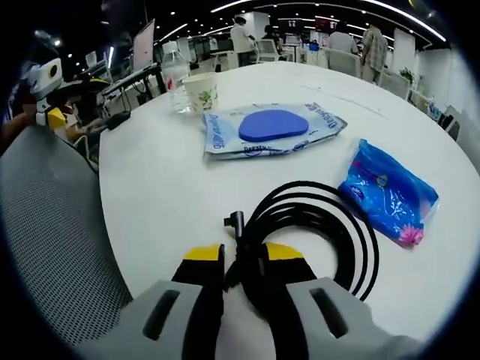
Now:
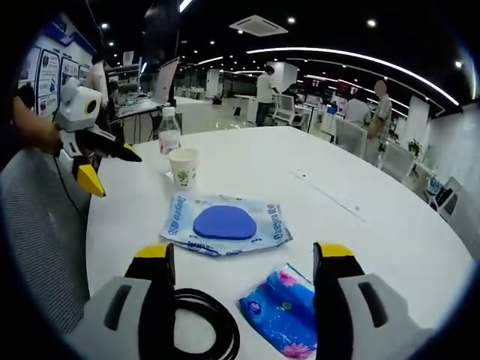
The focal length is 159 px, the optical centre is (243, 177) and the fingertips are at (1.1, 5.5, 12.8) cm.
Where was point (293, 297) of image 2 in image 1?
[387, 166]
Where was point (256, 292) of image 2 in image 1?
[350, 173]
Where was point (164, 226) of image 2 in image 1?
[206, 143]
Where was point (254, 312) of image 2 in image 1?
[359, 197]
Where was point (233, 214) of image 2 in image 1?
[277, 115]
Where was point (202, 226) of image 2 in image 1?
[250, 132]
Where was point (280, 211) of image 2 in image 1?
[320, 106]
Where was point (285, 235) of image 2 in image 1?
[339, 122]
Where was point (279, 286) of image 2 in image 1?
[373, 156]
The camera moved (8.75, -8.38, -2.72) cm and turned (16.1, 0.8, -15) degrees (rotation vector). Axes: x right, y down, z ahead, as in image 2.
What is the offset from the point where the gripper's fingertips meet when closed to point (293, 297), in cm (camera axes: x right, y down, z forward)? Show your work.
Match in image 1: (387, 166)
Lens distortion: too large to triangulate
Estimated depth ≈ 14.2 cm
Right of the camera ≈ 6.0 cm
Down from the camera ≈ 14.4 cm
Offset = (right, down, depth) - fingertips = (6.0, 14.4, 14.2) - (1.1, 5.5, 12.8) = (4.9, 8.9, 1.4) cm
Would the fingertips close on that exact spot? no
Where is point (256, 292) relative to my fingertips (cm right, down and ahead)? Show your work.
Match in image 1: (350, 173)
Lens distortion: too large to triangulate
Estimated depth ≈ 16.2 cm
Right of the camera ≈ 1.7 cm
Down from the camera ≈ 14.6 cm
Offset = (right, down, depth) - fingertips = (1.7, 14.6, 16.2) - (1.1, 5.5, 12.8) = (0.6, 9.1, 3.4) cm
Would the fingertips close on that exact spot? no
